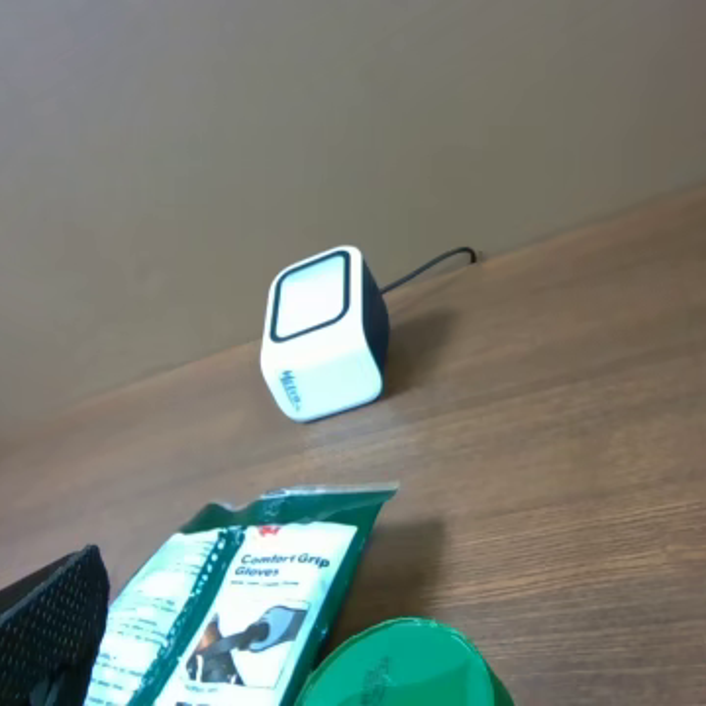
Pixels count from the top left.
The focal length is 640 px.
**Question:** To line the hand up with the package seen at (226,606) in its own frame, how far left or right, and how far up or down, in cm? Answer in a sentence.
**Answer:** It's 8.8 centimetres to the left and 15.9 centimetres down.

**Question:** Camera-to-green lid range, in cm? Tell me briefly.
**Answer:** Roughly 18.8 centimetres from the viewpoint.

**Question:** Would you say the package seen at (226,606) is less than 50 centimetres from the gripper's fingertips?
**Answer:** yes

